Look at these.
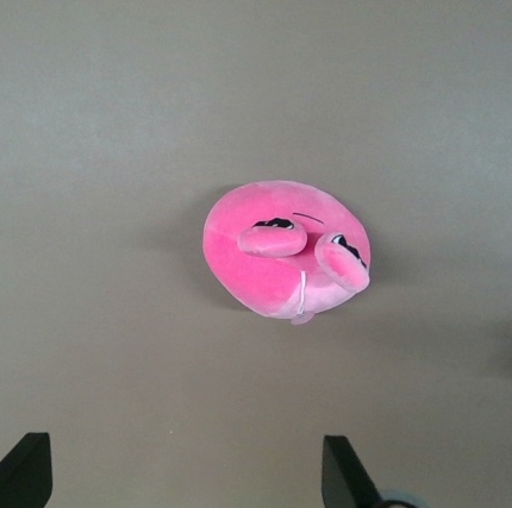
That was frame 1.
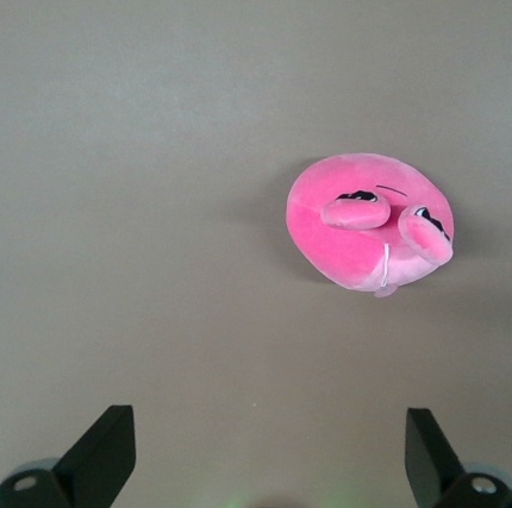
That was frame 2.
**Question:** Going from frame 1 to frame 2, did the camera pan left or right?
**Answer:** left

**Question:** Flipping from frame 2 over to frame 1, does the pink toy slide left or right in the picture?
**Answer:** left

